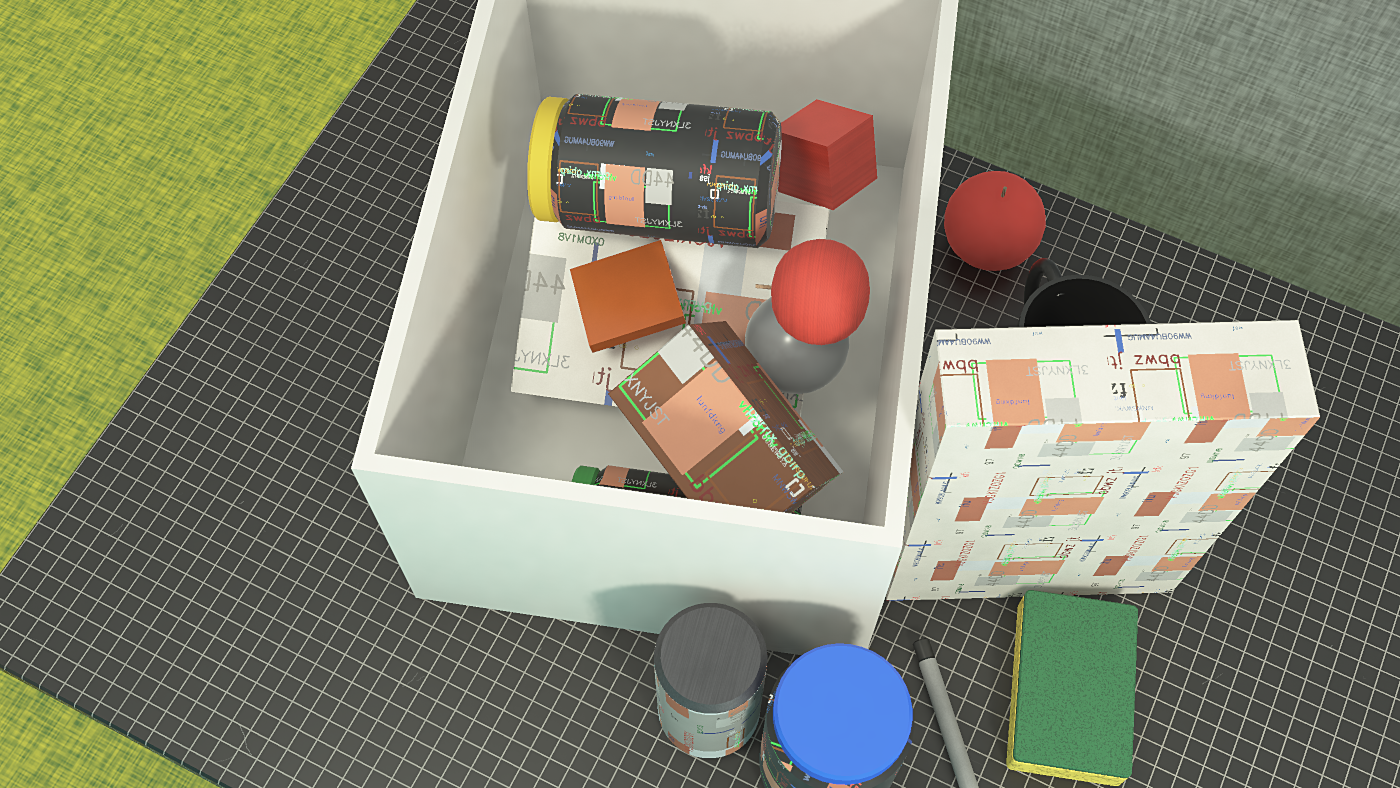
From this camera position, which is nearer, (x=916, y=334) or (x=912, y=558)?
(x=916, y=334)

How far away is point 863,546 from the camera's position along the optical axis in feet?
2.758

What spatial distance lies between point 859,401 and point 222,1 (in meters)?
1.382

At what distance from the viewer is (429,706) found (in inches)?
40.11

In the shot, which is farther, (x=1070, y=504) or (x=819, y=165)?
(x=819, y=165)

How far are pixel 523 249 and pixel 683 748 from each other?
1.286 feet

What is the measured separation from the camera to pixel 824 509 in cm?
107.6

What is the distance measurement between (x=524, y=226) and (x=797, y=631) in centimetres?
38.3

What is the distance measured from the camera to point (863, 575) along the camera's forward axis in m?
0.881

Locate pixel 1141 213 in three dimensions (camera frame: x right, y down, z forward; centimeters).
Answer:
(43.2, -17.7, 153.8)

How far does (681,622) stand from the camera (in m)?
0.917

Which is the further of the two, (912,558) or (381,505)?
(912,558)

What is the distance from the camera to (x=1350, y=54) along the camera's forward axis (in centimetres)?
125.0

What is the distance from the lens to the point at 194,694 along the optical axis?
1.022m

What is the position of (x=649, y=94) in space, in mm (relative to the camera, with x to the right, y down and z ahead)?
(-37, -222, 1163)

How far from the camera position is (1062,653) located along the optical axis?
1.005 meters

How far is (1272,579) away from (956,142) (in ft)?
2.153
